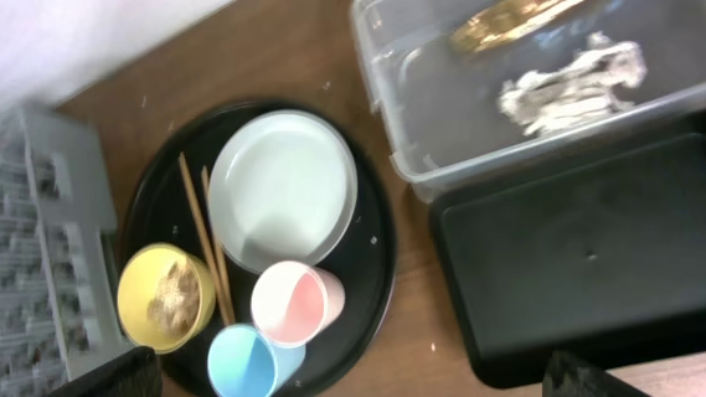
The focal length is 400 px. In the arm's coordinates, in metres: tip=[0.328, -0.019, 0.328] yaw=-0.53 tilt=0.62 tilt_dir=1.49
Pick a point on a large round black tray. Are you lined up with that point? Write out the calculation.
Large round black tray: pixel (360, 261)
Where the gripper would land if lowered vertically: (447, 294)
Error right in the picture: about -0.091 m
Error up in the picture: about 0.033 m
Picture right, in the arm's axes = (cos(yaw), sin(yaw)) = (cos(-0.53), sin(-0.53)) = (0.863, -0.506)
Picture up, in the arm's axes = (-sin(yaw), cos(yaw)) = (0.506, 0.863)
Move = error right * picture right + error up * picture up = -0.091 * (0.863, -0.506) + 0.033 * (0.506, 0.863) = (-0.062, 0.075) m
New position = tip + move = (0.328, -0.019) + (-0.062, 0.075) = (0.266, 0.056) m
Distance to move = sqrt((-0.062)^2 + 0.075^2) = 0.097 m
Lined up (within 0.02 m)? 0.097 >= 0.02, so no
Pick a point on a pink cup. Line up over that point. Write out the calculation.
Pink cup: pixel (299, 293)
Where the gripper would land if lowered vertically: (447, 294)
Error right in the picture: about -0.143 m
Error up in the picture: about -0.001 m
Picture right, in the arm's axes = (cos(yaw), sin(yaw)) = (cos(-0.53), sin(-0.53)) = (0.863, -0.506)
Picture up, in the arm's axes = (-sin(yaw), cos(yaw)) = (0.506, 0.863)
Move = error right * picture right + error up * picture up = -0.143 * (0.863, -0.506) + (-0.001) * (0.506, 0.863) = (-0.124, 0.071) m
New position = tip + move = (0.328, -0.019) + (-0.124, 0.071) = (0.204, 0.052) m
Distance to move = sqrt((-0.124)^2 + 0.071^2) = 0.143 m
Lined up before the move (within 0.02 m)? 0.143 >= 0.02, so no
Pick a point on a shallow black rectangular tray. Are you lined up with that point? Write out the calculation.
Shallow black rectangular tray: pixel (594, 247)
Where the gripper would land if lowered vertically: (447, 294)
Error right in the picture: about 0.137 m
Error up in the picture: about 0.047 m
Picture right, in the arm's axes = (cos(yaw), sin(yaw)) = (cos(-0.53), sin(-0.53)) = (0.863, -0.506)
Picture up, in the arm's axes = (-sin(yaw), cos(yaw)) = (0.506, 0.863)
Move = error right * picture right + error up * picture up = 0.137 * (0.863, -0.506) + 0.047 * (0.506, 0.863) = (0.142, -0.029) m
New position = tip + move = (0.328, -0.019) + (0.142, -0.029) = (0.470, -0.048) m
Distance to move = sqrt(0.142^2 + (-0.029)^2) = 0.145 m
Lined up (within 0.02 m)? 0.145 >= 0.02, so no
